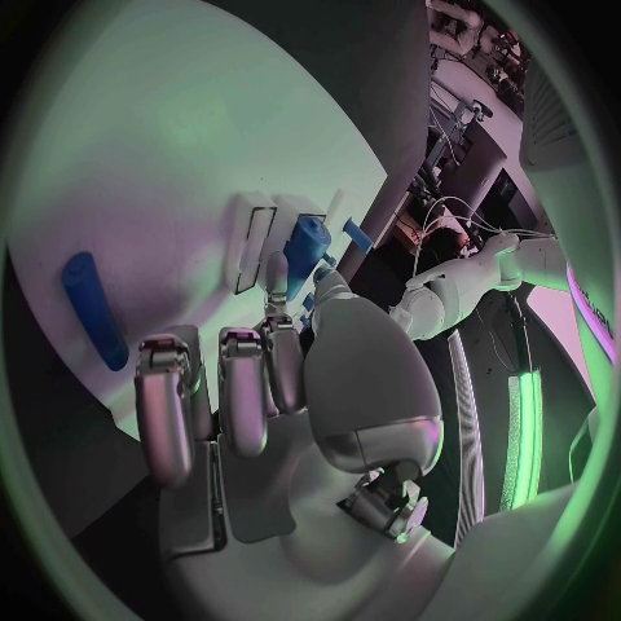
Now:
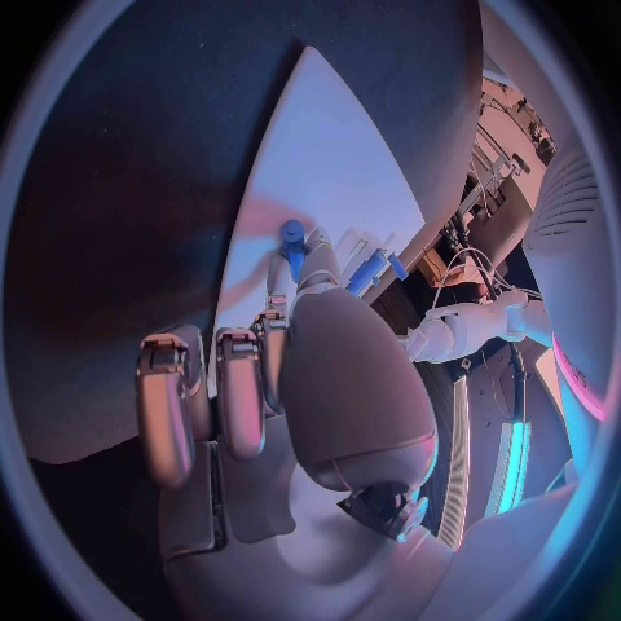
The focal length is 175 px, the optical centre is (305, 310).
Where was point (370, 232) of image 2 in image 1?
[290, 193]
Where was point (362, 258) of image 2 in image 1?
[280, 237]
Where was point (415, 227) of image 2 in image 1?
[377, 183]
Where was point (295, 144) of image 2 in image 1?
out of view
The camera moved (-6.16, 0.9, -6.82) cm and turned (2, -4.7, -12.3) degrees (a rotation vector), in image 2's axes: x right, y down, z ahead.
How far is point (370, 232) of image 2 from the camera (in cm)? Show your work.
In image 1: (290, 193)
Lens distortion: too large to triangulate
Depth ≈ 18.5 cm
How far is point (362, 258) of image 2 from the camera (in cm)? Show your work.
In image 1: (280, 237)
Lens distortion: too large to triangulate
Depth ≈ 18.2 cm
